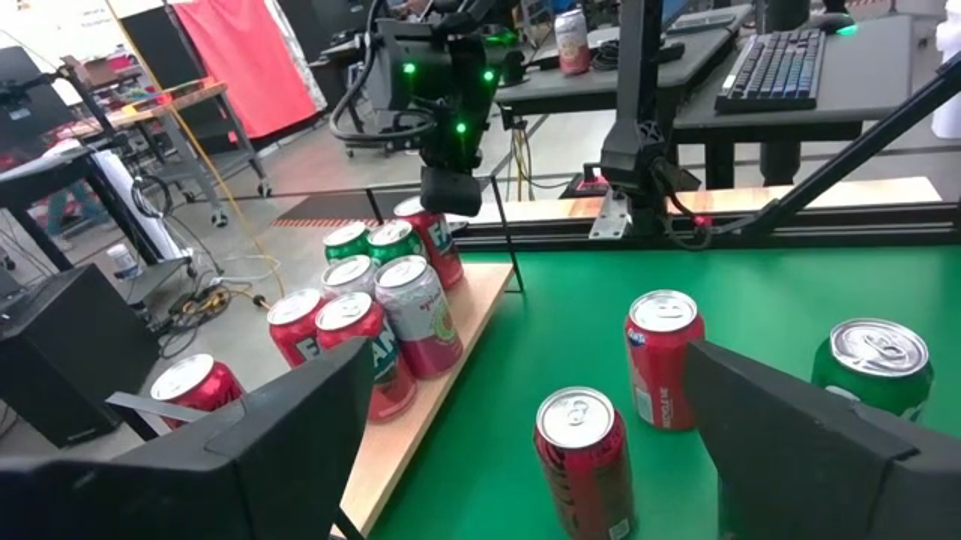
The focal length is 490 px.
1. Someone directly behind the camera, looking where it looks, wants to face the red can near 665,323. Should they turn right or left?
Right.
2. If the green Sprite can near 873,366 were pulled directly toward the red can near 665,323, would it move to the right or left in the image?
Left.
3. Once the photo is flipped top to bottom, which side of the frame holds the green Sprite can near 873,366, right or left?
Right.
